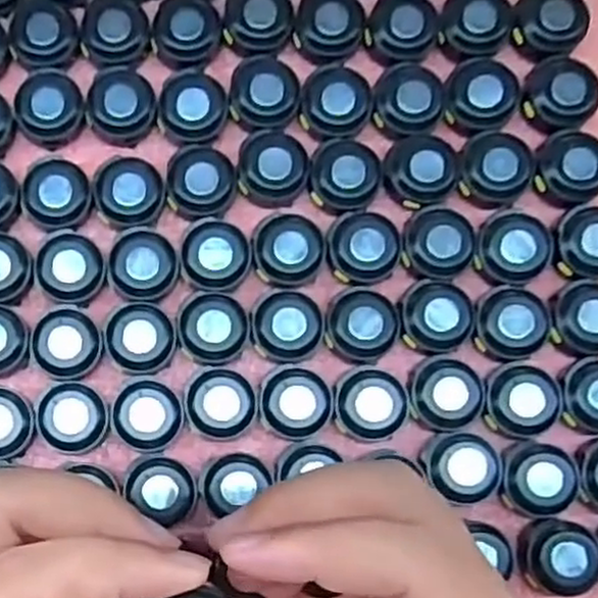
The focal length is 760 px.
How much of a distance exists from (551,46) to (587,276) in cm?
9.9

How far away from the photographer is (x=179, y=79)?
338 mm

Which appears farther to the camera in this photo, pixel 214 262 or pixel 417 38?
pixel 417 38

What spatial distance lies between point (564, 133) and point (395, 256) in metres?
0.09

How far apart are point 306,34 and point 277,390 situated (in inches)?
6.06

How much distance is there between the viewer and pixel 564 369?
337 millimetres

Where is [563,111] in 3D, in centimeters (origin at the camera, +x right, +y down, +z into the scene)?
(10.5, -7.4, 35.8)

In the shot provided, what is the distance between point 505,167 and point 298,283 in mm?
96

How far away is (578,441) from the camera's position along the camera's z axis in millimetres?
336

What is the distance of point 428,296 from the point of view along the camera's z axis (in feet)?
1.08

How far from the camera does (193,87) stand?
335 millimetres

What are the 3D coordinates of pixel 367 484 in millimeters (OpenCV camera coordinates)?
(16, 45, 188)

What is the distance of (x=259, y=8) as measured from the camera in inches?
13.70

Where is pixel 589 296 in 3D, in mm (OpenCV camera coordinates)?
(113, 2, 339)

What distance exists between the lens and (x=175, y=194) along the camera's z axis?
0.33 meters

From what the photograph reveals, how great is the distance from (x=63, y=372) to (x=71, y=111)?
0.362 ft

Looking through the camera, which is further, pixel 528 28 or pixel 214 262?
pixel 528 28

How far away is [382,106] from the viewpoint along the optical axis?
0.35 m

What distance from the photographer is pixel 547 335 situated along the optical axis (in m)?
0.34

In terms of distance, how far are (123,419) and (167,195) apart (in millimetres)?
97

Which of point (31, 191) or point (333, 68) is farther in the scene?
point (333, 68)
